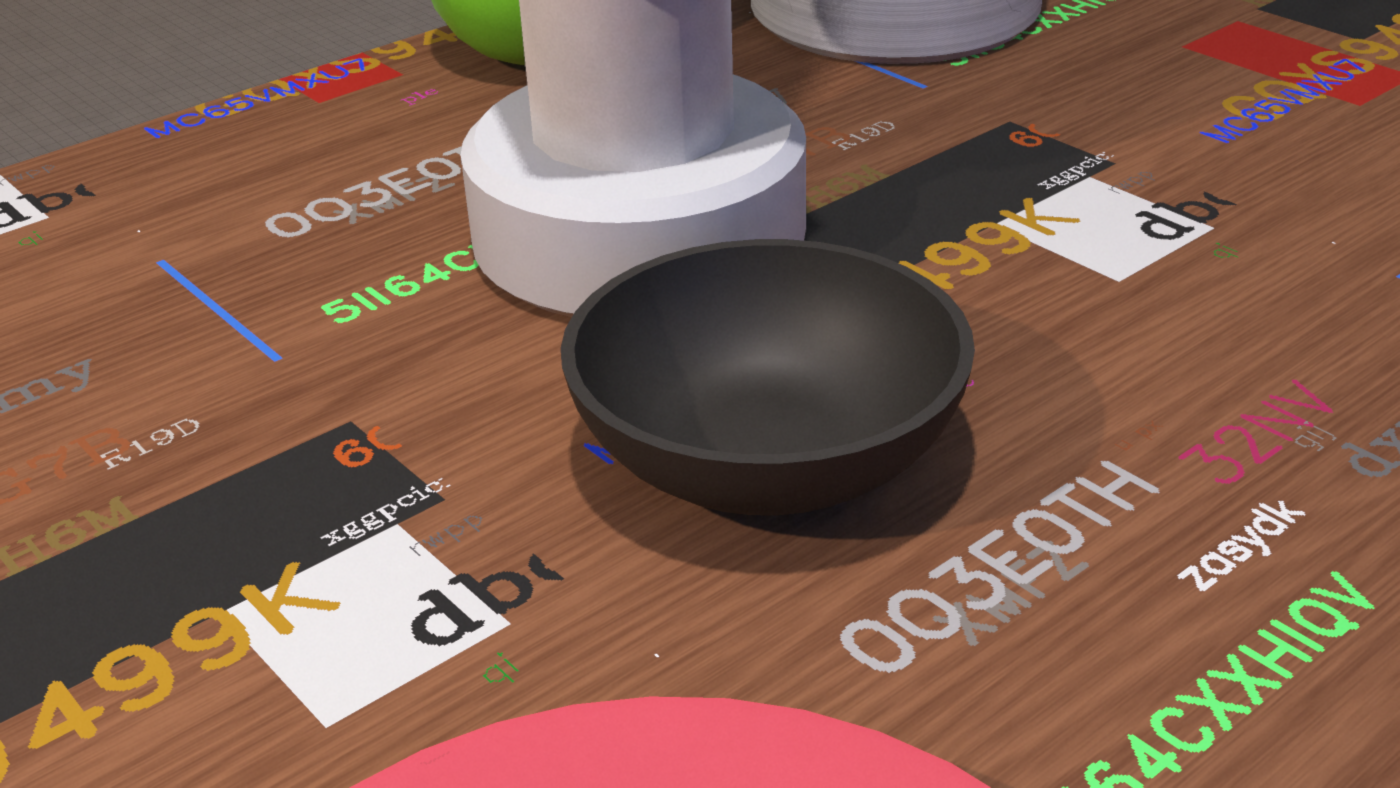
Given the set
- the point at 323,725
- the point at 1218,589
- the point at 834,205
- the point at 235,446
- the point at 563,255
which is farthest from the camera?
the point at 834,205

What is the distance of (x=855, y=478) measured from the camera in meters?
0.321

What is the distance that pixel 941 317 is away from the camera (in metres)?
0.359

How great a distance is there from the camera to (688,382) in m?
0.380

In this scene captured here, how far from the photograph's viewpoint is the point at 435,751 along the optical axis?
27.2 cm

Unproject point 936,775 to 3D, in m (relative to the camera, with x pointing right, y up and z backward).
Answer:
(0.039, -0.062, -0.265)

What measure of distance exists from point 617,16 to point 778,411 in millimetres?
101

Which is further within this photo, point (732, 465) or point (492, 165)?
point (492, 165)

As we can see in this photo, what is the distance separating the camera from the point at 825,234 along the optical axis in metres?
0.448

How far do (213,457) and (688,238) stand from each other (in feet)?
0.406

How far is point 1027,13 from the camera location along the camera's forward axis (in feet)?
1.809

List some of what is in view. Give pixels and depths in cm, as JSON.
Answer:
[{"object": "bowl", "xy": [767, 372], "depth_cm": 38.4}]

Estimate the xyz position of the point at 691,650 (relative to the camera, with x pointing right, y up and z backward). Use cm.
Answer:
(-0.2, -5.0, -31.4)

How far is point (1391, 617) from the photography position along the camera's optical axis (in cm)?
31.5

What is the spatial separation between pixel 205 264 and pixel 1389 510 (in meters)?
0.306

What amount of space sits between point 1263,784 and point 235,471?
0.741 feet

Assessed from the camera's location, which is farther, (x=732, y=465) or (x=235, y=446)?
(x=235, y=446)

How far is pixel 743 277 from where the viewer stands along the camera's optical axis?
1.266ft
